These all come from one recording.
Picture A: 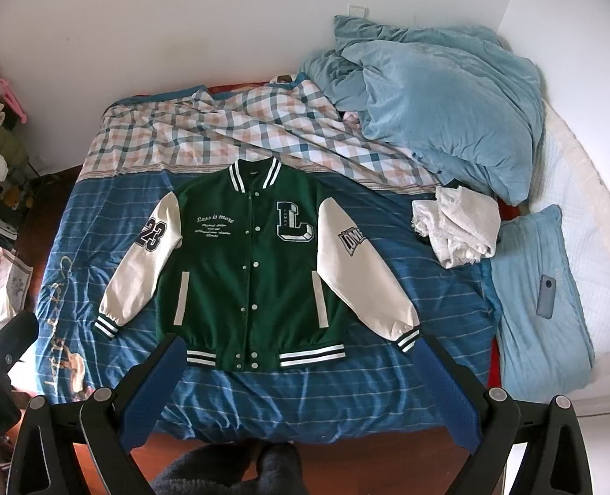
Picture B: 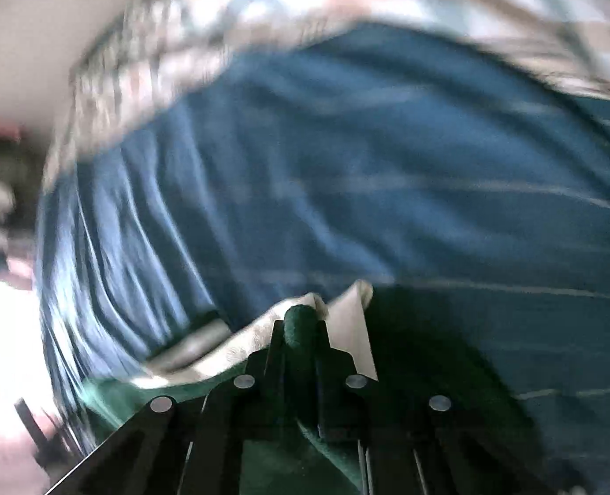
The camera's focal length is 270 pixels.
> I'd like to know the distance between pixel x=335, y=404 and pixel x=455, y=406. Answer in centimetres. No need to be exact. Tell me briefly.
~3 cm
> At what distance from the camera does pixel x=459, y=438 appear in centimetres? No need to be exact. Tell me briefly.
Approximately 5 cm.
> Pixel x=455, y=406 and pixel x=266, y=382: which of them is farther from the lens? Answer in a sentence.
It would be pixel x=266, y=382.
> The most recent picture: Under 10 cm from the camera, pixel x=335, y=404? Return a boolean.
true
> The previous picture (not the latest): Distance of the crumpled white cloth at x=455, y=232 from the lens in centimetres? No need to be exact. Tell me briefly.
Looks like 69 cm.
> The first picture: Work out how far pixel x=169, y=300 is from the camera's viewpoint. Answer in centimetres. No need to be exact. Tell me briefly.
Roughly 65 cm from the viewpoint.
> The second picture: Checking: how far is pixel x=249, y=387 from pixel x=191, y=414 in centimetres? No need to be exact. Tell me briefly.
Somewhere around 2 cm.
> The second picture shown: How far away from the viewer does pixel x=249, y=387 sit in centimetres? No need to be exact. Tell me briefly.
Depth: 7 cm.
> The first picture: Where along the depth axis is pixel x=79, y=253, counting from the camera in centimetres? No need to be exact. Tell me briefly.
68 cm or so.
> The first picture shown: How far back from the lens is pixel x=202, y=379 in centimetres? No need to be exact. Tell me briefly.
57 cm.
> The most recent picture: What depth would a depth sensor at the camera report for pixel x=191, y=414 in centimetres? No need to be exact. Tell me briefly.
Somewhere near 6 cm.
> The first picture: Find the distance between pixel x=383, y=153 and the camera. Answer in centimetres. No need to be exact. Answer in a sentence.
It's about 87 cm away.
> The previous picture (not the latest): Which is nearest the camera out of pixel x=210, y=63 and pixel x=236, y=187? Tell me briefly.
Pixel x=236, y=187, I think.
